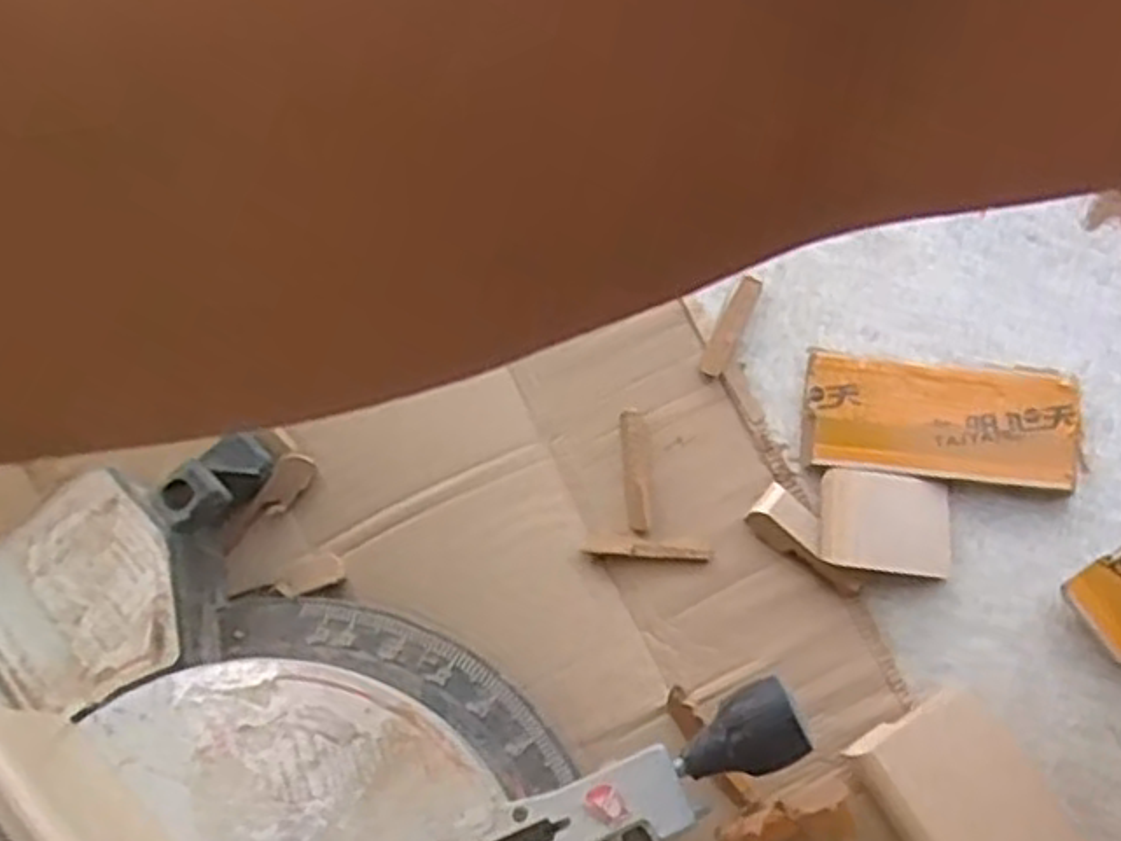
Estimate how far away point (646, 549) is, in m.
0.569
